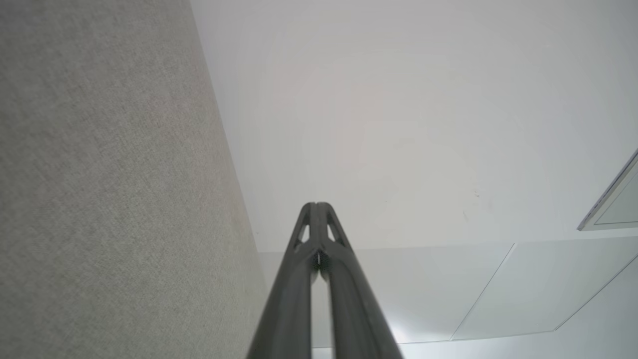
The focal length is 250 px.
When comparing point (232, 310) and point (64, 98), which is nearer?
point (64, 98)

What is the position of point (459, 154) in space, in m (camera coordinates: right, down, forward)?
(0.304, -0.036, 0.515)

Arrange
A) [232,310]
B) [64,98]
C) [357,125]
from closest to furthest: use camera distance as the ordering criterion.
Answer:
[64,98]
[232,310]
[357,125]

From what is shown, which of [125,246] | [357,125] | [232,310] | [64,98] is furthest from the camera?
[357,125]

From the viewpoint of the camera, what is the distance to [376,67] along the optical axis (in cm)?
44.1

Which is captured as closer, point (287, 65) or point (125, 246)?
point (125, 246)

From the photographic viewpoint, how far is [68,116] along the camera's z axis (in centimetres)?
13.8

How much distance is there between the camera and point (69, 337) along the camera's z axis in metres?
0.13

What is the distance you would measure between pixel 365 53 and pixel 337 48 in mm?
51

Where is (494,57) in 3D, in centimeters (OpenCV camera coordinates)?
(31.6, -20.2, 42.1)

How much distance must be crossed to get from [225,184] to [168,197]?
147 mm

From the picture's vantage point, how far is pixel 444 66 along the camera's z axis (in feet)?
1.41

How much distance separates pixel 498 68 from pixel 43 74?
22.84 inches

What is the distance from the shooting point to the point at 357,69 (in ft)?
1.45

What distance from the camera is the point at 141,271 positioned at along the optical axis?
19.0 centimetres

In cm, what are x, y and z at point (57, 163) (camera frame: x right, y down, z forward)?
(-14.5, -0.4, 13.1)

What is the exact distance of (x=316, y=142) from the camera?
52.5 centimetres

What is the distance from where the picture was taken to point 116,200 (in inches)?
6.70

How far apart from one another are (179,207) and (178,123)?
0.285 ft

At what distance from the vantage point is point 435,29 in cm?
40.5

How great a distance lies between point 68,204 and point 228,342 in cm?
32.1

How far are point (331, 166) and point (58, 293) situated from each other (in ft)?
1.54

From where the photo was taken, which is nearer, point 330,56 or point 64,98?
point 64,98
